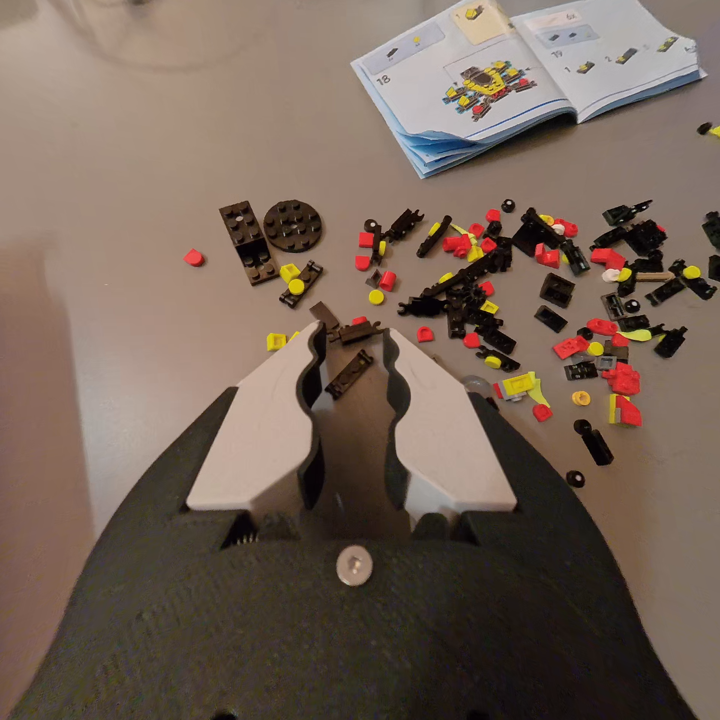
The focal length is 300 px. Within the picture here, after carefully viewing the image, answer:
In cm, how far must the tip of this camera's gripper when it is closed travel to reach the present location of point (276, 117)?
15.2

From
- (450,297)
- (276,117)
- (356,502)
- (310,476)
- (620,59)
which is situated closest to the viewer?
(310,476)

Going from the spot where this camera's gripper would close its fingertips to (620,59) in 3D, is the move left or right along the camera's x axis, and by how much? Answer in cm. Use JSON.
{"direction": "right", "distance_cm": 19.5}

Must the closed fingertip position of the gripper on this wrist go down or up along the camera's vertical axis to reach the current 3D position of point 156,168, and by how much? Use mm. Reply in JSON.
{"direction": "up", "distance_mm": 95}

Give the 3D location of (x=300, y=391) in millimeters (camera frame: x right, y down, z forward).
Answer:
(-19, 10, 95)

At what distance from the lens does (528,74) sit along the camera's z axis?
7.56 inches

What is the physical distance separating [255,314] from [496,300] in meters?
0.134

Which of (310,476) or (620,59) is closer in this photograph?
(310,476)

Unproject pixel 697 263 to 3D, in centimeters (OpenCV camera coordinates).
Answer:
(21.6, -6.1, 19.3)

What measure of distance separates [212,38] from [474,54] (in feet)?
0.568

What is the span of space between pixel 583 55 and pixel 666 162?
0.328 ft

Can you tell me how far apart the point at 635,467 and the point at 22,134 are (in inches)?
14.88

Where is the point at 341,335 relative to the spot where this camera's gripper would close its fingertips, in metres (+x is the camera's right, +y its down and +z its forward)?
(-0.009, 0.002, 0.001)

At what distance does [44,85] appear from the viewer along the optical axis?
0.585 feet

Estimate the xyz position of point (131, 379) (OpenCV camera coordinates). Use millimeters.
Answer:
(-108, 9, 143)

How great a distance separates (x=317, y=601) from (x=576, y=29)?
389 millimetres

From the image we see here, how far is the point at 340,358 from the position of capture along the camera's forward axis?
6.15 inches

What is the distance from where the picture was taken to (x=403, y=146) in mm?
193

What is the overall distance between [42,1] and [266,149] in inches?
7.03

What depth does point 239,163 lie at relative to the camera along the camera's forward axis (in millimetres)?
179

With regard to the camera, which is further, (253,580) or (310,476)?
(310,476)

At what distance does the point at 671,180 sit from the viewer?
20.9 centimetres

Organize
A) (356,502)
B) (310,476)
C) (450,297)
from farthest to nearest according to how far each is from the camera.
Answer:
(450,297) → (356,502) → (310,476)

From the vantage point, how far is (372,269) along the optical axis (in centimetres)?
17.0

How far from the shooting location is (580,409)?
0.531 ft

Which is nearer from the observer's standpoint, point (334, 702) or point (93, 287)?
point (334, 702)

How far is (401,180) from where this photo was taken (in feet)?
0.616
